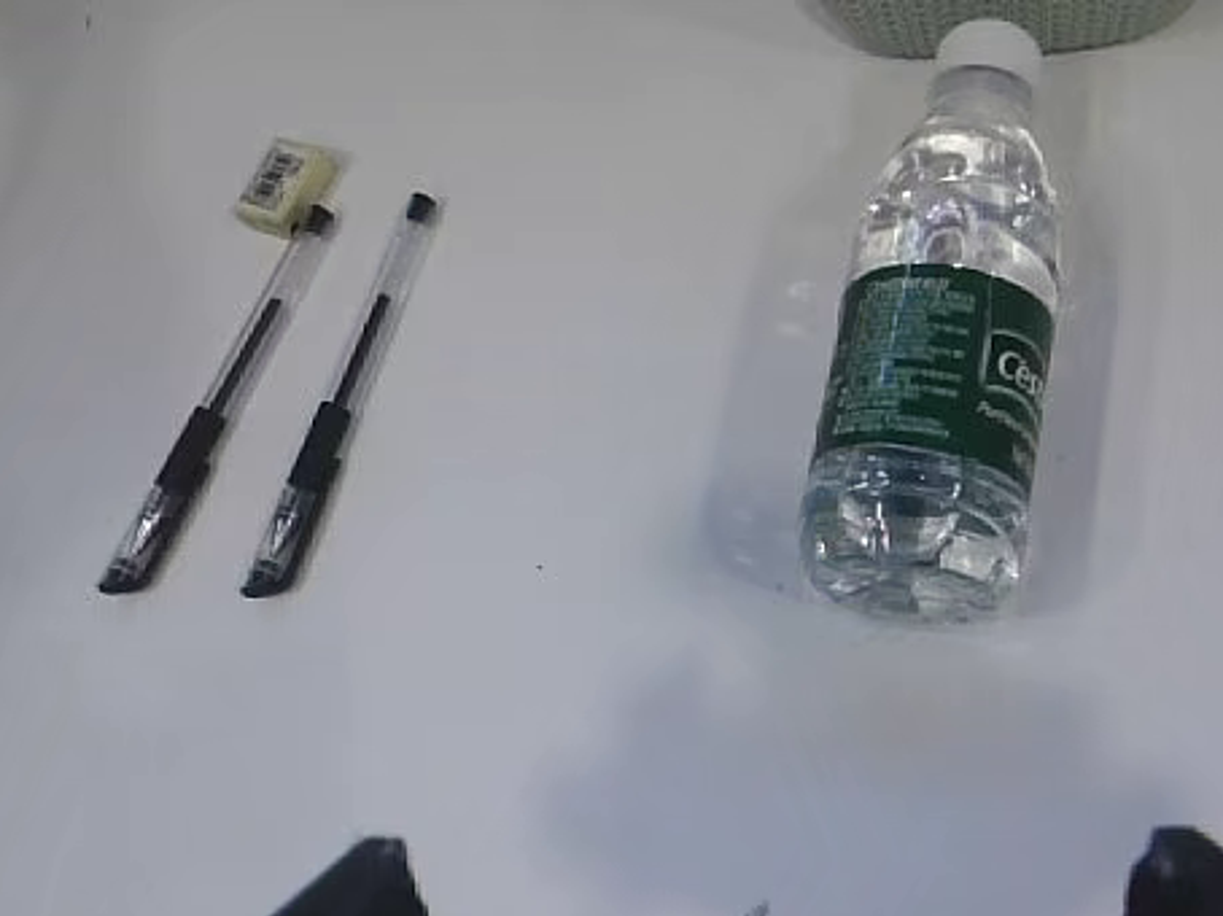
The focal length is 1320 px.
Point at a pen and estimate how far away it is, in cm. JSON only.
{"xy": [136, 564], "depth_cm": 43.2}
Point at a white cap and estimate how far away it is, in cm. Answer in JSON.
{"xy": [984, 41], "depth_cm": 38.7}
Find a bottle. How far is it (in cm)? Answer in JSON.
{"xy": [930, 410], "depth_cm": 33.5}
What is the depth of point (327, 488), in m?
0.432
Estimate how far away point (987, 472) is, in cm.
33.6
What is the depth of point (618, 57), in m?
0.468
